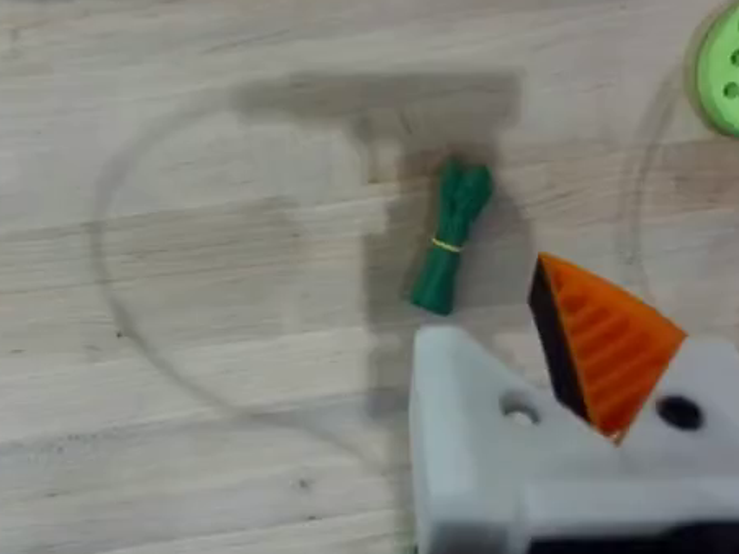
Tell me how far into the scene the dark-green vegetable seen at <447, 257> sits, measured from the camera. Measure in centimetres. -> 38.4 centimetres
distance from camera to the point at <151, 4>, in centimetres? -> 38.2 centimetres
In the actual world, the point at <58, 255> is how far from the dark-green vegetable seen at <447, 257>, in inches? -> 10.0 inches
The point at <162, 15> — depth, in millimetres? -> 382 millimetres
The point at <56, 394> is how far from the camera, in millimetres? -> 401 millimetres
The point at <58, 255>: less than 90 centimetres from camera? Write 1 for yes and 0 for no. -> 1
